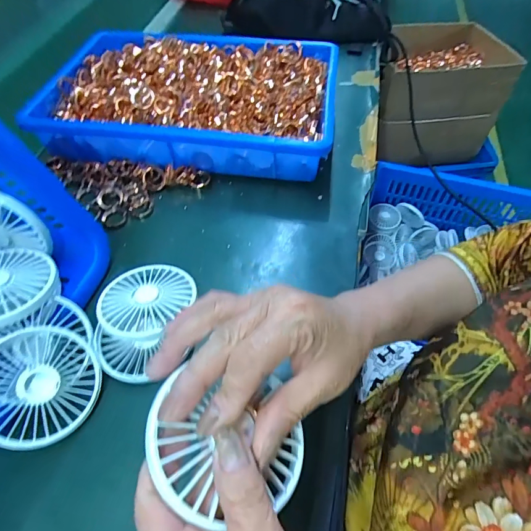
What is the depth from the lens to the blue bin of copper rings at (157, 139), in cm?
48.8
